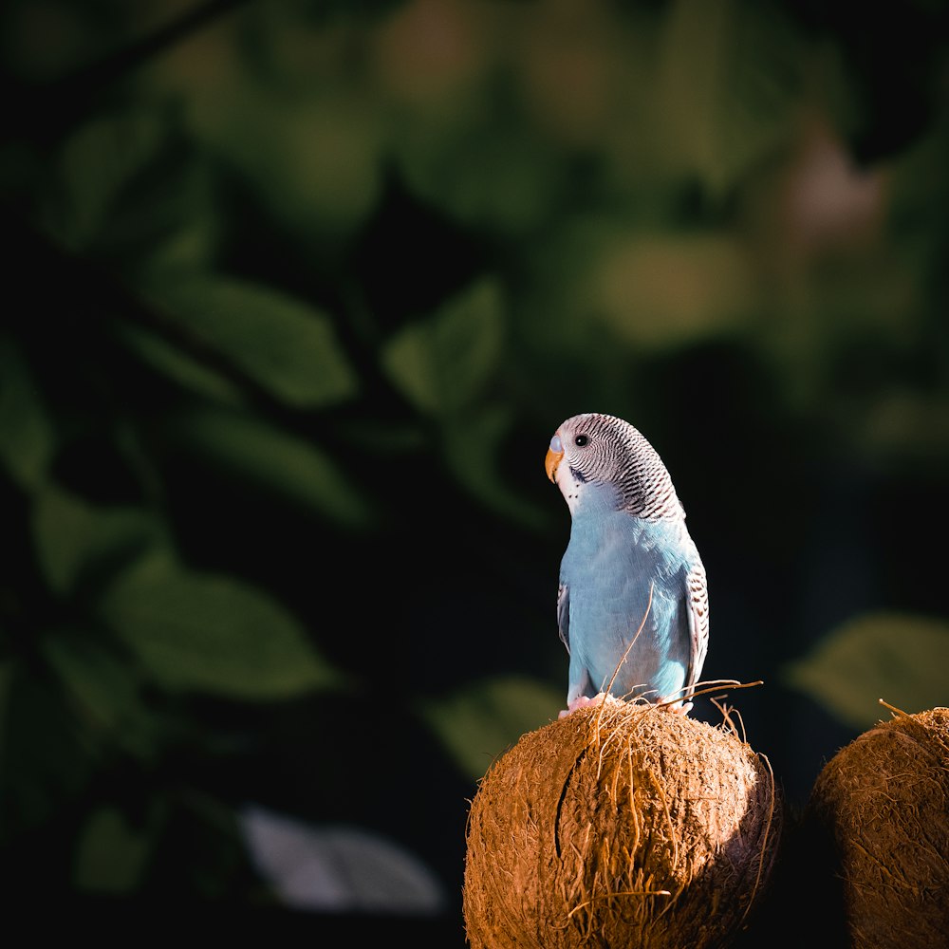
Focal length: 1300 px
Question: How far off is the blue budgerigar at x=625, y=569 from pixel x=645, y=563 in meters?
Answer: It's about 0.006 metres.

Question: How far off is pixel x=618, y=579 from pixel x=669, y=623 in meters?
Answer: It's about 0.020 metres.

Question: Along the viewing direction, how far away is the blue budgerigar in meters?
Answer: About 0.393 metres.

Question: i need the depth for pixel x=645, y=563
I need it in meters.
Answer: Approximately 0.393 metres.

